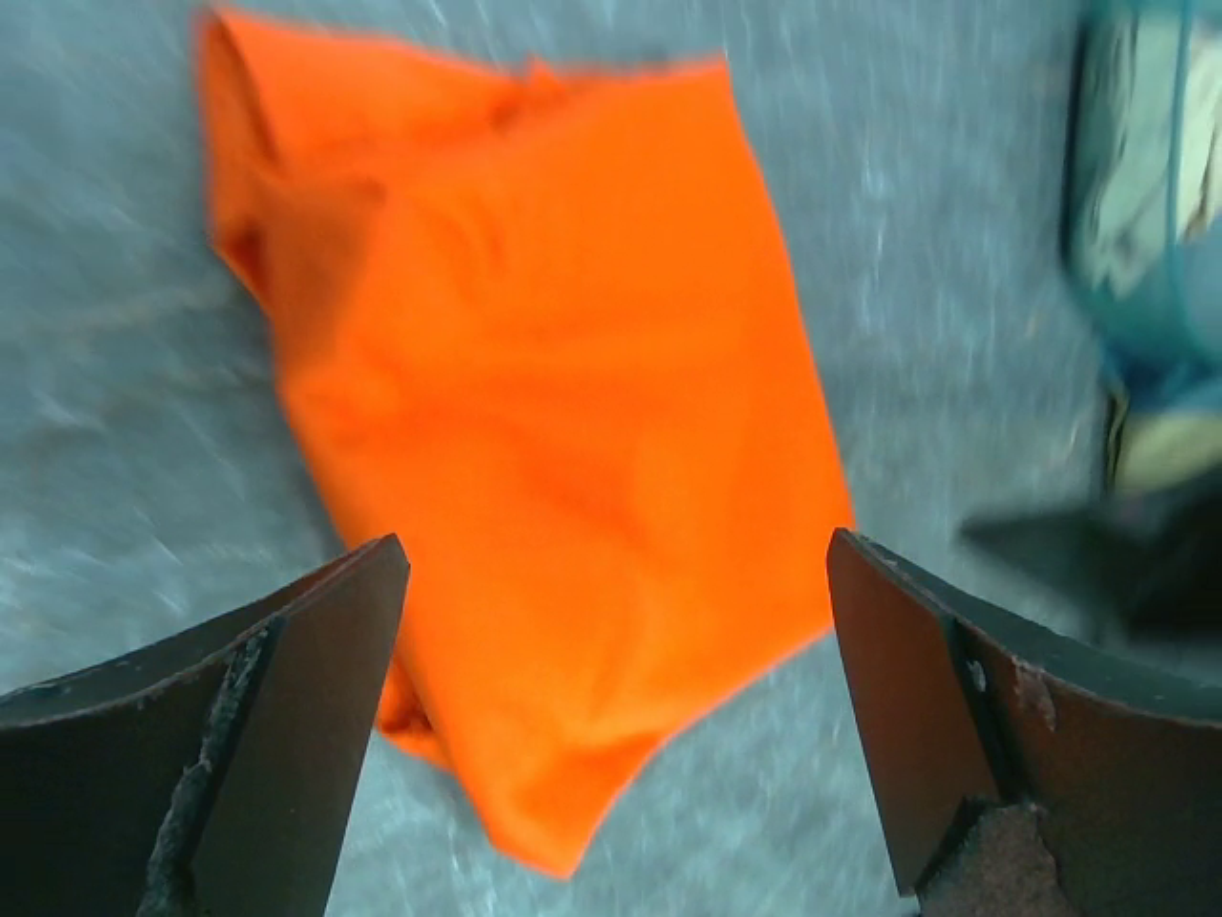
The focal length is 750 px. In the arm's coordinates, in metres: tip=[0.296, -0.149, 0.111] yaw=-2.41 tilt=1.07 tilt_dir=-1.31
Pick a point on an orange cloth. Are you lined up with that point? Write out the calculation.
Orange cloth: at (520, 281)
Spot straight below the gripper: (443, 534)
Error right in the picture: about 0.020 m
Error up in the picture: about 0.072 m
Picture right, in the arm's axes = (cos(yaw), sin(yaw)) = (cos(-2.41), sin(-2.41)) = (-0.744, -0.668)
Picture up, in the arm's axes = (-sin(yaw), cos(yaw)) = (0.668, -0.744)
Move = error right * picture right + error up * picture up = 0.020 * (-0.744, -0.668) + 0.072 * (0.668, -0.744) = (0.033, -0.067) m
Goal = tip + move = (0.296, -0.149) + (0.033, -0.067) = (0.329, -0.216) m
Length of the move = sqrt(0.033^2 + (-0.067)^2) = 0.075 m
Lined up (within 0.02 m)? 0.075 >= 0.02, so no
